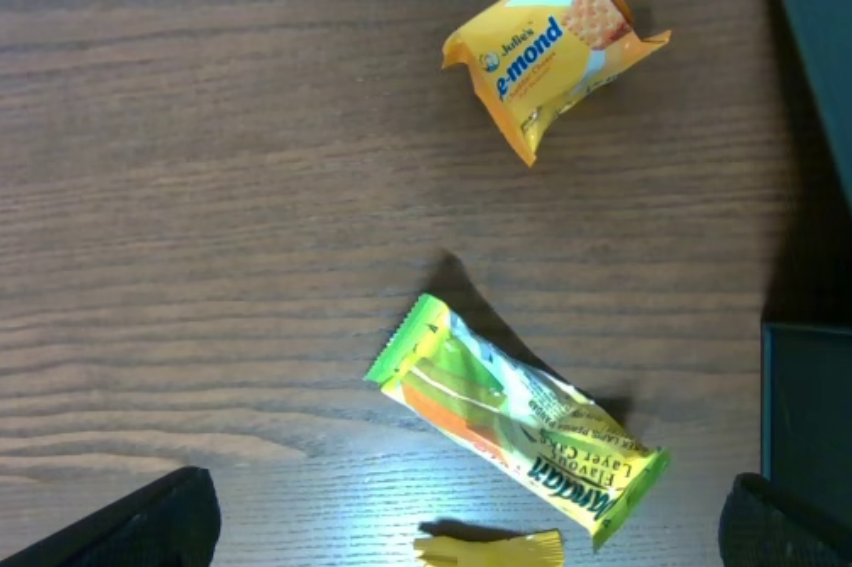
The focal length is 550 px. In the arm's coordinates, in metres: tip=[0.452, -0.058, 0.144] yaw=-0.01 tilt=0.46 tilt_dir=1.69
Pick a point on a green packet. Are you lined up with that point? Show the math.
Green packet: pixel (512, 413)
Going straight down, the gripper lands at: (482, 389)
Offset right in the picture: about 0.012 m
Offset up in the picture: about -0.010 m
Picture right, in the arm's axes = (cos(yaw), sin(yaw)) = (cos(-0.01), sin(-0.01)) = (1.000, -0.010)
Picture up, in the arm's axes = (-sin(yaw), cos(yaw)) = (0.010, 1.000)
Move = offset right * picture right + offset up * picture up = 0.012 * (1.000, -0.010) + (-0.010) * (0.010, 1.000) = (0.012, -0.010) m
Target = tip + move = (0.452, -0.058) + (0.012, -0.010) = (0.464, -0.068) m
Distance to move = sqrt(0.012^2 + (-0.010)^2) = 0.016 m
Lined up (within 0.02 m)? 0.016 < 0.02, so yes
